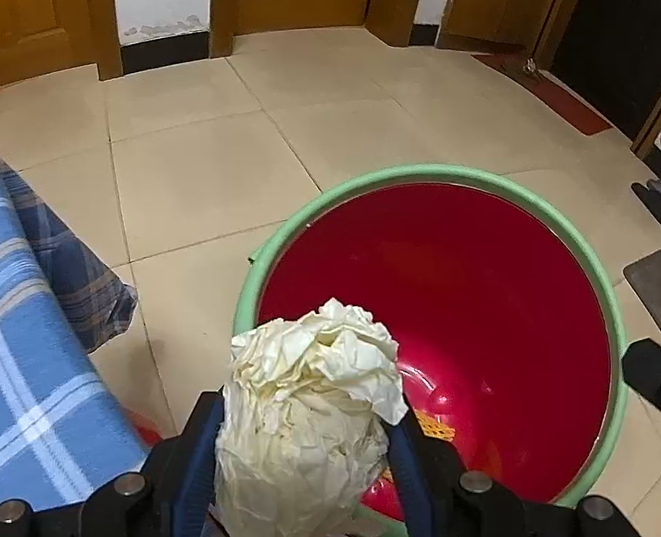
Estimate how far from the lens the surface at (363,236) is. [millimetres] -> 315 millimetres
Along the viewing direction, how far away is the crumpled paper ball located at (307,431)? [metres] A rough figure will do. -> 0.09 metres
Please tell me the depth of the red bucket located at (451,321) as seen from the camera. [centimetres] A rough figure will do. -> 40 centimetres
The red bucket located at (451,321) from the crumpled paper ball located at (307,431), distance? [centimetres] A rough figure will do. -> 33 centimetres
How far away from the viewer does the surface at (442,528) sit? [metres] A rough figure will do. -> 0.06 metres
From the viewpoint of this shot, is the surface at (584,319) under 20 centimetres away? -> no
